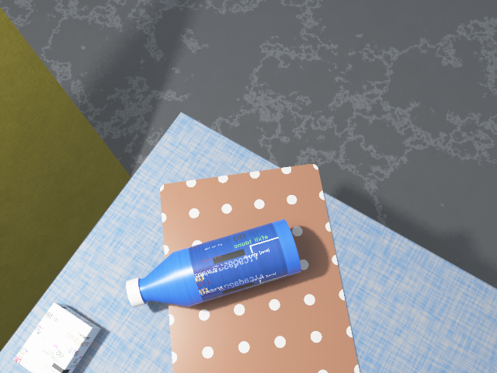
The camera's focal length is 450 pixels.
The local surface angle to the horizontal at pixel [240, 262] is 13°.
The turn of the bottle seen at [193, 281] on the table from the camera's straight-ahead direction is 78°.
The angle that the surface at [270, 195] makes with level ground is 0°.
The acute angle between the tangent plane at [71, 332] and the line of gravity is 90°.
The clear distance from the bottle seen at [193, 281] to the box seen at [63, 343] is 1.9 inches.
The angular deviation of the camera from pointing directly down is 20°.
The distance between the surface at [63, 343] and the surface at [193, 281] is 6.2 inches.
